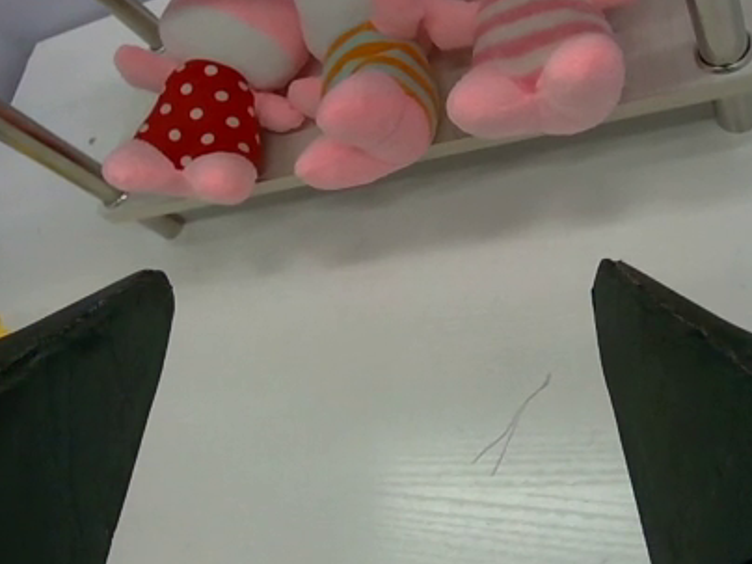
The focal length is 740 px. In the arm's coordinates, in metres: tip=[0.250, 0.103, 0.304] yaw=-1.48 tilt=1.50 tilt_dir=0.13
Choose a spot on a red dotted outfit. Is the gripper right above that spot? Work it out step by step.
Red dotted outfit: pixel (205, 114)
Spot straight below the gripper: (682, 525)
Gap right in the picture ≈ -0.222 m
Gap up in the picture ≈ 0.249 m
Picture right, in the arm's axes = (cos(yaw), sin(yaw)) = (cos(-1.48), sin(-1.48)) = (0.091, -0.996)
Picture up, in the arm's axes = (-sin(yaw), cos(yaw)) = (0.996, 0.091)
Move = gap right × picture right + gap up × picture up = -0.222 × (0.091, -0.996) + 0.249 × (0.996, 0.091) = (0.228, 0.244) m
Goal = tip + move = (0.250, 0.103) + (0.228, 0.244) = (0.478, 0.347) m
Length of the move = √(0.228² + 0.244²) = 0.334 m
Lined up (within 0.02 m)? 0.334 ≥ 0.02, so no
